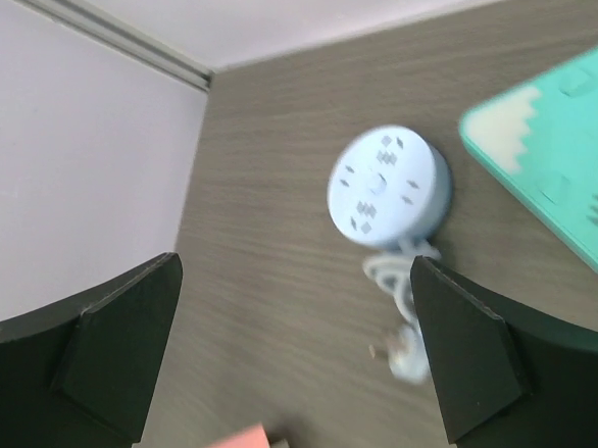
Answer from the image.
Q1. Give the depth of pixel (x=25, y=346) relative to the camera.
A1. around 6.6 cm

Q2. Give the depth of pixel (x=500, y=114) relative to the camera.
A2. around 24.8 cm

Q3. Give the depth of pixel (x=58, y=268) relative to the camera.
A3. around 49.9 cm

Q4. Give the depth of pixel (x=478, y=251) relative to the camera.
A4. around 28.4 cm

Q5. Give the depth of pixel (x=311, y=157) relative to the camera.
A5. around 41.2 cm

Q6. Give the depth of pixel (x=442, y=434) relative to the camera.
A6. around 28.0 cm

